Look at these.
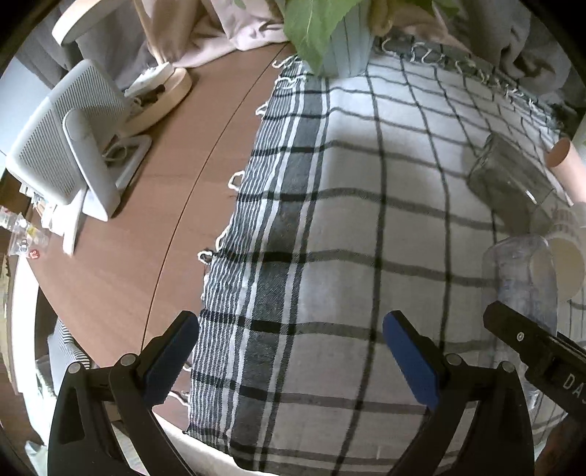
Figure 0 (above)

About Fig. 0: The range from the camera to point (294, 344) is 14.7 cm.
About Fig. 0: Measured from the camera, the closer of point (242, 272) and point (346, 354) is point (346, 354).
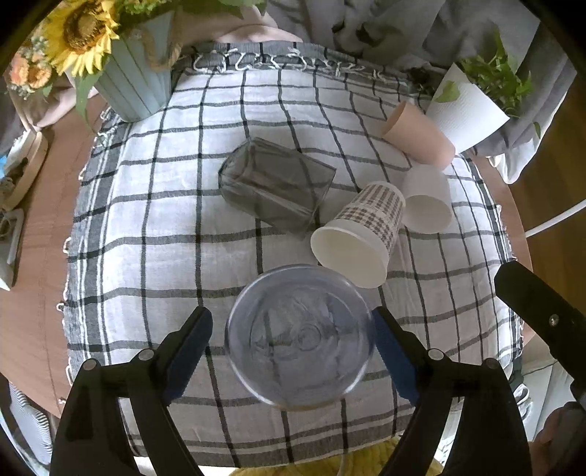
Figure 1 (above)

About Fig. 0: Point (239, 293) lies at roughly 16.6 cm from the camera.
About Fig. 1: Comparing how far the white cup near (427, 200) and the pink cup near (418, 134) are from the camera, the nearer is the white cup.
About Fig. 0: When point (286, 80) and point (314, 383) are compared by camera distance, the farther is point (286, 80).
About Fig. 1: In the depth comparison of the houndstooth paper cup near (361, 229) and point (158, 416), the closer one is point (158, 416).
